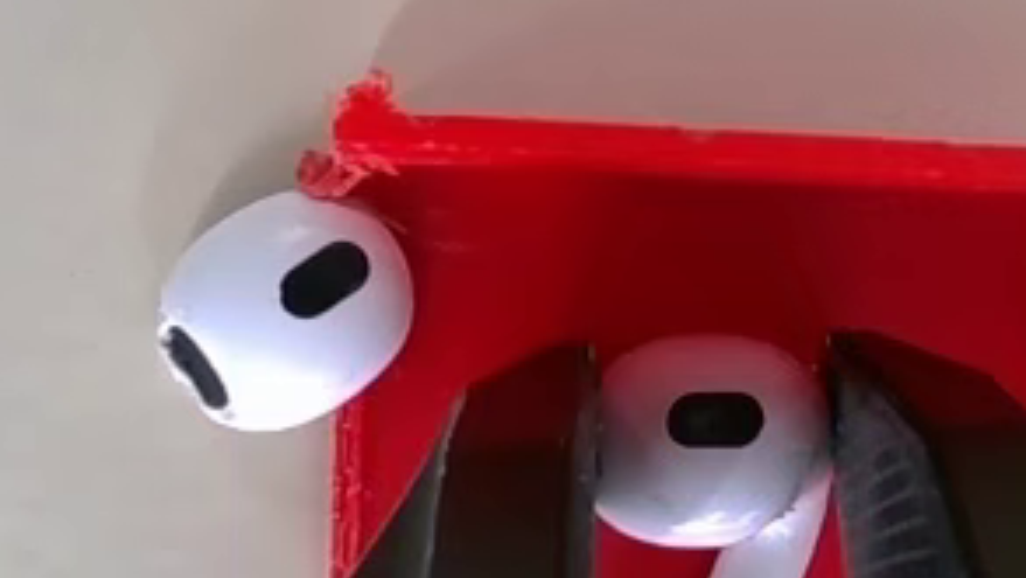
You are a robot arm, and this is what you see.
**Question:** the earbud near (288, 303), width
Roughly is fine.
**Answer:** Close to 18 mm.

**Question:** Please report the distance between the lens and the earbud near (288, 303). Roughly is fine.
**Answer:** Around 97 mm.

